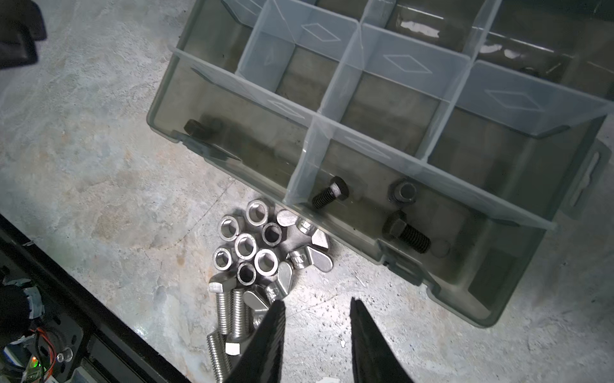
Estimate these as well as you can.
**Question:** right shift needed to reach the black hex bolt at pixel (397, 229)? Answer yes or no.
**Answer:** Yes

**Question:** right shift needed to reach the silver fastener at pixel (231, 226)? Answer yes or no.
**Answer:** No

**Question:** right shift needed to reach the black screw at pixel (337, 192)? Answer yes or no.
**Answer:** Yes

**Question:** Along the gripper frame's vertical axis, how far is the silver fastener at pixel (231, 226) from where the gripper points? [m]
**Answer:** Down by 0.042 metres

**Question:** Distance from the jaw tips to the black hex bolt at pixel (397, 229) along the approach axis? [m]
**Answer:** Approximately 0.069 metres

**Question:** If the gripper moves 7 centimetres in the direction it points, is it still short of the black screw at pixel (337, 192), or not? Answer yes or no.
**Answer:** Yes

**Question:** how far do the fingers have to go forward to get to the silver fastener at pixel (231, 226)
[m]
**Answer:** Approximately 0.116 metres

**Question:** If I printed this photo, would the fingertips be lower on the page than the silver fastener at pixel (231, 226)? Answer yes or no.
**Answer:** Yes

